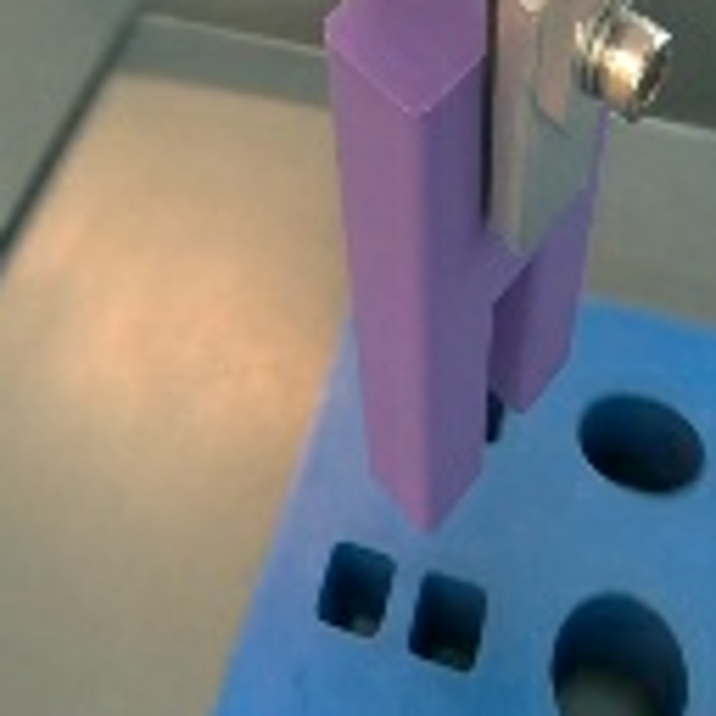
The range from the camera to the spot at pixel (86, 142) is 48.2 centimetres.
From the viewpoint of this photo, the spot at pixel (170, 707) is 33.8 centimetres away.
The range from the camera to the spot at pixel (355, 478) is 31.6 centimetres.
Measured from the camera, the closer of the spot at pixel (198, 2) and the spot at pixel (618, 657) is the spot at pixel (618, 657).
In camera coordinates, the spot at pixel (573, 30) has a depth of 10.7 centimetres.
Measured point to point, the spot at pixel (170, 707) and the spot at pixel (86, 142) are 24.8 centimetres apart.
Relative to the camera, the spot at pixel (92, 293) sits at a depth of 43.5 centimetres.
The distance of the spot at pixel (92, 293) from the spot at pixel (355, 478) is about 18.3 centimetres.
